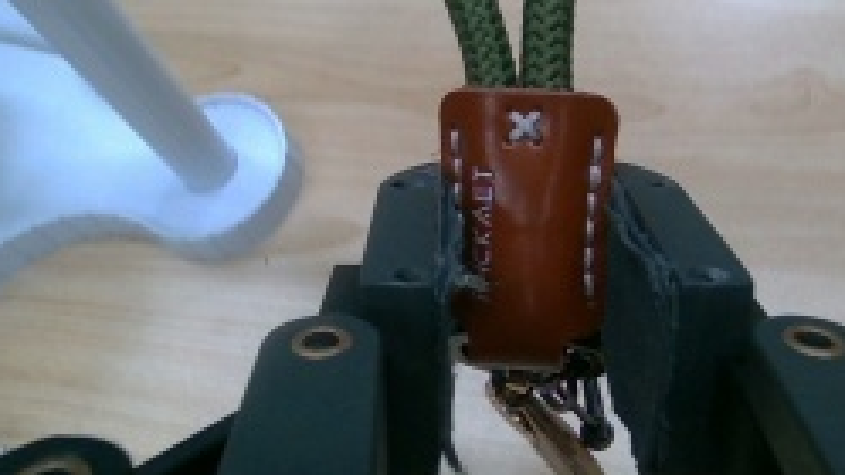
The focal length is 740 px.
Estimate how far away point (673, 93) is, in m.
0.255
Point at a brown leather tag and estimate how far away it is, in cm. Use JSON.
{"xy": [527, 140], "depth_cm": 8.2}
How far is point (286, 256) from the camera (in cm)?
24.9
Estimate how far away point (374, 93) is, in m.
0.276
